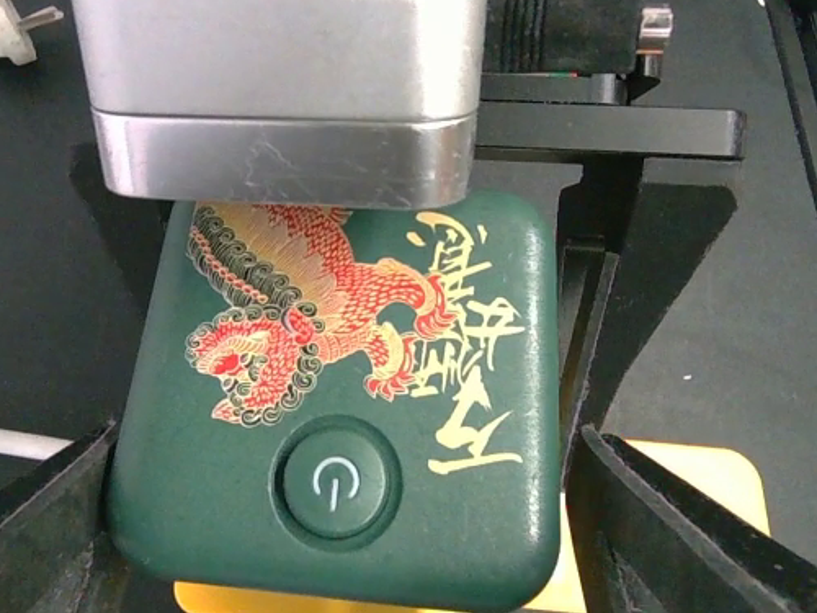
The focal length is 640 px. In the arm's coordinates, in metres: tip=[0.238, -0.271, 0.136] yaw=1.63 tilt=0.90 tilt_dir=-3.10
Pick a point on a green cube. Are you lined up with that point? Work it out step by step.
Green cube: at (366, 391)
Spot straight below the gripper: (355, 470)
Gap right in the image ≈ 0.000 m
Gap up in the image ≈ 0.007 m
Image right, in the arm's axes = (cos(yaw), sin(yaw)) = (cos(1.63), sin(1.63)) = (-0.059, 0.998)
Image up, in the arm's axes = (-sin(yaw), cos(yaw)) = (-0.998, -0.059)
Move = gap right * image right + gap up * image up = 0.000 * (-0.059, 0.998) + 0.007 * (-0.998, -0.059) = (-0.007, 0.000) m
Target = tip + move = (0.238, -0.271) + (-0.007, 0.000) = (0.231, -0.271) m
Length of the move = sqrt((-0.007)^2 + 0.000^2) = 0.007 m
Lined up (within 0.02 m)? 0.007 < 0.02, so yes
